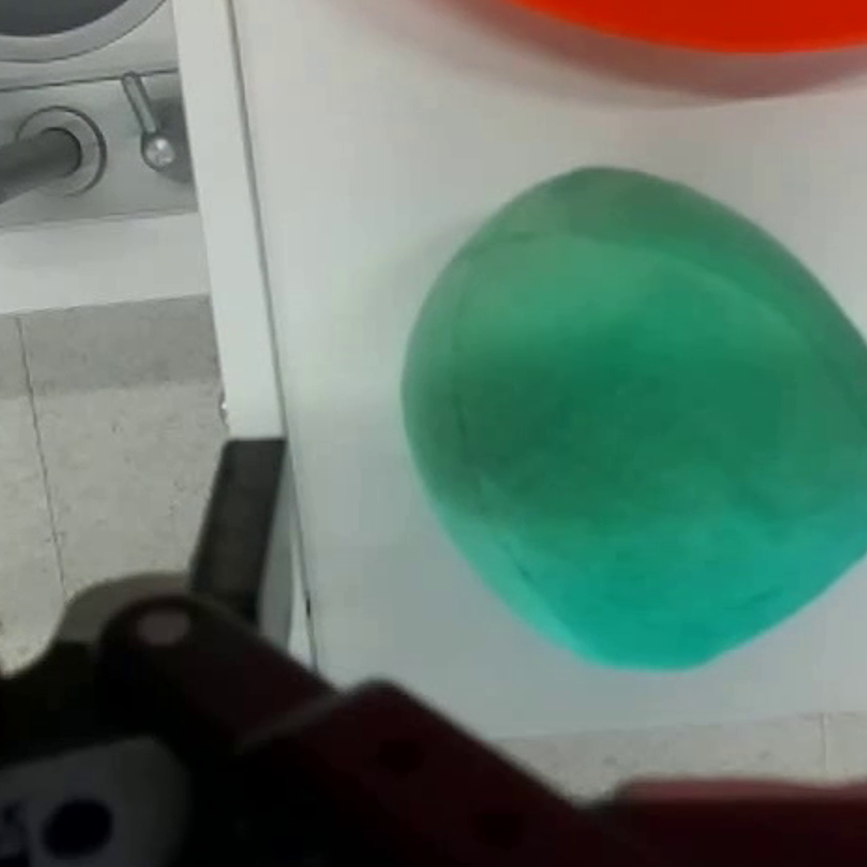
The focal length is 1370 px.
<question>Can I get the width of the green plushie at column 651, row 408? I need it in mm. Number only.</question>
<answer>57</answer>
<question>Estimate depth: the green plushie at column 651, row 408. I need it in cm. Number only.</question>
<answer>16</answer>
